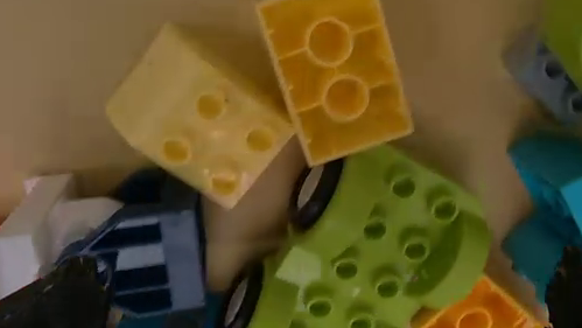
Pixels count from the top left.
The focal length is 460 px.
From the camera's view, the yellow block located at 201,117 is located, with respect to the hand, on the left.
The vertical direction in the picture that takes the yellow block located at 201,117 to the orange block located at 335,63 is up.
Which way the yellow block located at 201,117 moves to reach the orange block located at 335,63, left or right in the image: right.
